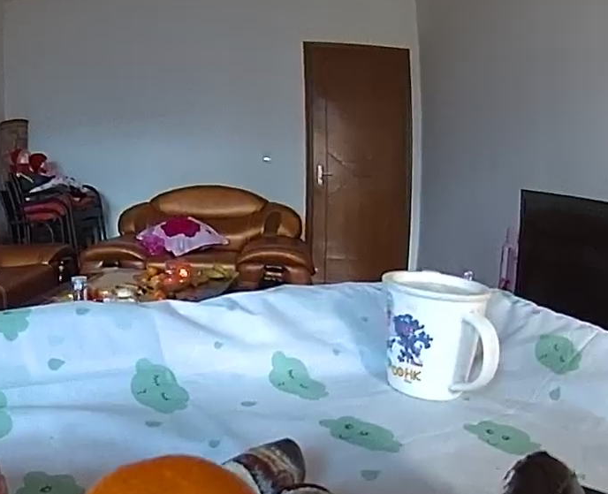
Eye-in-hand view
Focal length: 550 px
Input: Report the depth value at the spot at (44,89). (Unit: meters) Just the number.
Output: 4.21
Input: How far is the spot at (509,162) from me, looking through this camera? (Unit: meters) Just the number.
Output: 2.97
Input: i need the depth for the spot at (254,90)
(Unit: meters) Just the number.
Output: 4.34
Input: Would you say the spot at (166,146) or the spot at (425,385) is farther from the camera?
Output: spot at (166,146)
